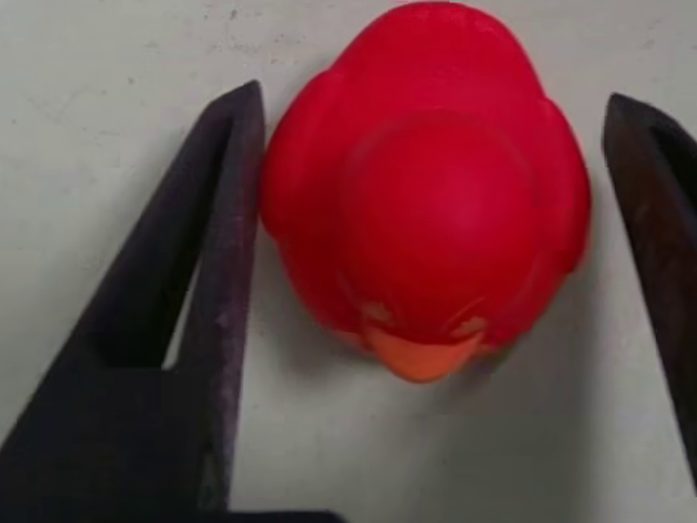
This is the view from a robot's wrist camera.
the red toy duck est. width (centimeters): 5
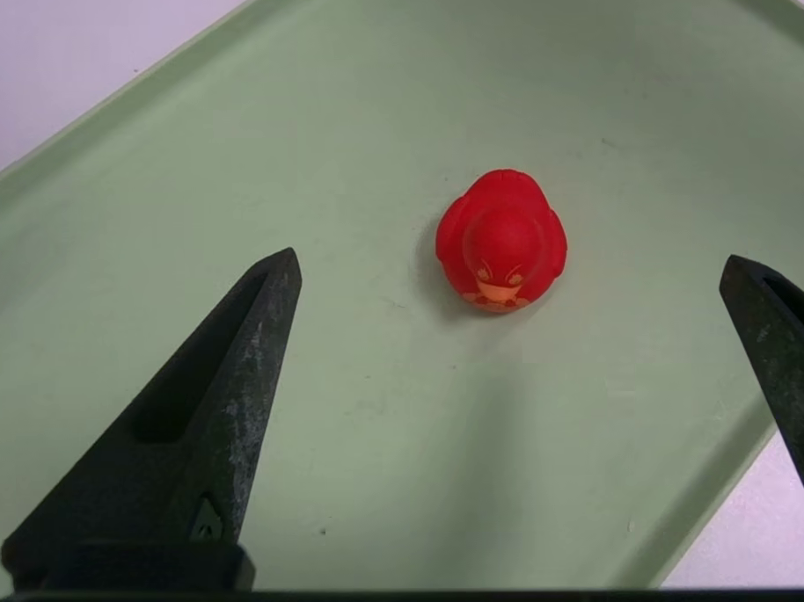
the red rubber duck est. width (centimeters): 4
